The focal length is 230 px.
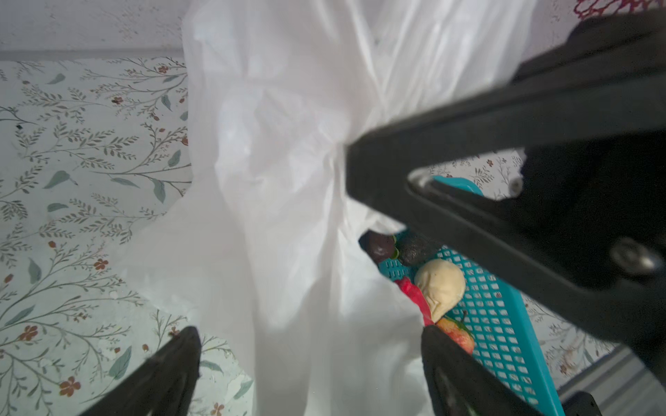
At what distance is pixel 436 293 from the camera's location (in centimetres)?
34.8

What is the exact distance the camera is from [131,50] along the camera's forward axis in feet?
1.358

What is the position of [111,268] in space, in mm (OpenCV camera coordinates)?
(-262, 76, 303)

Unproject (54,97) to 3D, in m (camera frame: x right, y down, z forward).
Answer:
(-0.399, -0.158, 0.357)

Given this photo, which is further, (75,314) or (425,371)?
(75,314)

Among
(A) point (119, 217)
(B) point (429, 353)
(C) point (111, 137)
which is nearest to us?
(B) point (429, 353)

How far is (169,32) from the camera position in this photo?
0.422m

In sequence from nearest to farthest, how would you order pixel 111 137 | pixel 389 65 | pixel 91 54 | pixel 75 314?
1. pixel 389 65
2. pixel 75 314
3. pixel 111 137
4. pixel 91 54

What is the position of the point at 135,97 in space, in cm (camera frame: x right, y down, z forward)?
(-29.5, -17.0, 38.7)

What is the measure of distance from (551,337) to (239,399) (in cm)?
54.5

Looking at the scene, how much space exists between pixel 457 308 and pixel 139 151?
55.8cm

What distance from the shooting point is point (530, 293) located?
0.061 meters

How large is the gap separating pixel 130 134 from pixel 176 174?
94mm

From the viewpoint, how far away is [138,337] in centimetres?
28.7

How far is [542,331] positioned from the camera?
0.426m

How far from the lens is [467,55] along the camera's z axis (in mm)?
51

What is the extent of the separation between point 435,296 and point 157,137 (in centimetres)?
49.0

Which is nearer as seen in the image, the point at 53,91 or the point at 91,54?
the point at 53,91

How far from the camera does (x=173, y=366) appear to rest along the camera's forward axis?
7.5 centimetres

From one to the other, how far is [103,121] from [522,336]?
0.660m

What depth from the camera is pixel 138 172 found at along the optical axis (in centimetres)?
35.0

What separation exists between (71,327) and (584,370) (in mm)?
802
